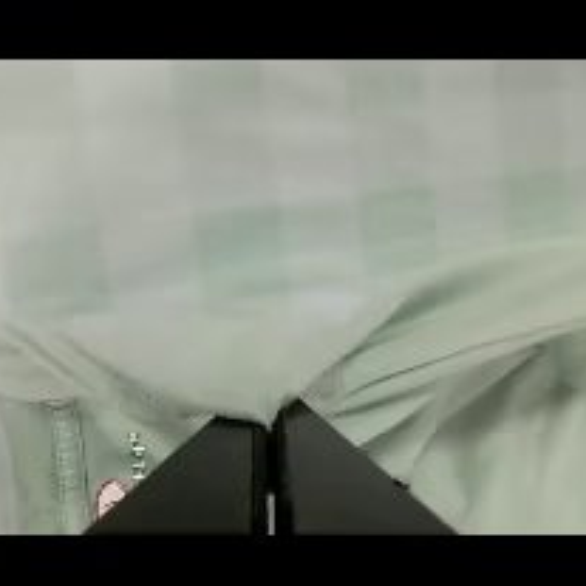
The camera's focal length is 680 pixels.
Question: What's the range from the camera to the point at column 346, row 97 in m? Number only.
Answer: 0.321

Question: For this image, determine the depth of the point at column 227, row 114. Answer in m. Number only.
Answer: 0.302

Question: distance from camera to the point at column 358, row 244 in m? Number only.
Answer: 0.328

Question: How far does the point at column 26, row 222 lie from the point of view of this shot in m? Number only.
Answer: 0.281

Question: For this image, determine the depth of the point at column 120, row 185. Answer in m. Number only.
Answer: 0.290

